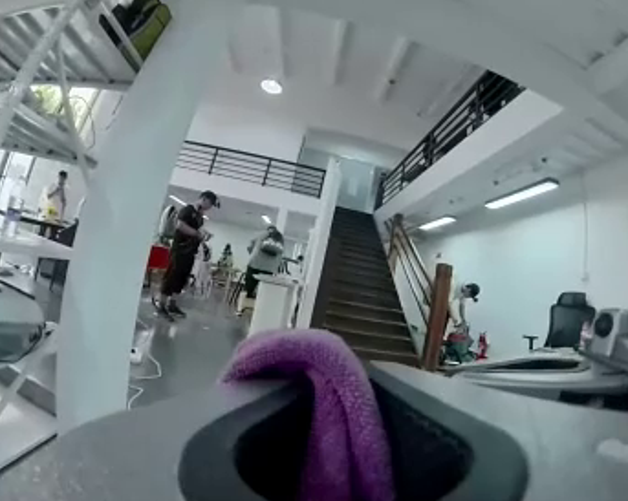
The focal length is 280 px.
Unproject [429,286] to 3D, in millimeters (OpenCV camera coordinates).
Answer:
(1502, 489, 3416)

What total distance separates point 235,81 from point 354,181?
4240 millimetres

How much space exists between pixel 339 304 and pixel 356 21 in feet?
10.51

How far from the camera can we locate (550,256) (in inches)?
106.14

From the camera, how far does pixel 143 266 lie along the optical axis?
3.773 ft

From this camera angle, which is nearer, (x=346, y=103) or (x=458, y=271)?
(x=458, y=271)

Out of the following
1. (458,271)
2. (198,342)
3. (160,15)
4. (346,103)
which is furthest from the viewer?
(346,103)

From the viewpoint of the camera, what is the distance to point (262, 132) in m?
6.77

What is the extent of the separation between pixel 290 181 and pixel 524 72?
5941mm

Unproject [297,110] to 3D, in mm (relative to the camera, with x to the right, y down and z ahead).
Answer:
(-501, -3655, 6730)

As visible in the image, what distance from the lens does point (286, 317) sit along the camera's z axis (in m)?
2.87

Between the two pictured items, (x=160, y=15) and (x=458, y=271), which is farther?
(x=458, y=271)

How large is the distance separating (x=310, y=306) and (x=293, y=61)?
6076mm

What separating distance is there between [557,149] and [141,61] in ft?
11.60

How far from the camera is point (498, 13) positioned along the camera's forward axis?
1.09m

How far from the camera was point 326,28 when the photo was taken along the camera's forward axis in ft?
15.64

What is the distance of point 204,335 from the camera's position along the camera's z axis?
111.09 inches

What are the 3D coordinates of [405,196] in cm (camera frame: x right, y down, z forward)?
(172.5, -102.3, 495.8)

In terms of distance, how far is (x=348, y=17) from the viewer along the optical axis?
4.193 ft

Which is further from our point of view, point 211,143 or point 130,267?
point 211,143

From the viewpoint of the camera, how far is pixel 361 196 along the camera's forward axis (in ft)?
22.84

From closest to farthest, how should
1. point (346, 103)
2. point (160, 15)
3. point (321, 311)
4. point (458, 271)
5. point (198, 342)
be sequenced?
point (160, 15) < point (198, 342) < point (321, 311) < point (458, 271) < point (346, 103)

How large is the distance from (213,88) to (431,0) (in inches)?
277.65
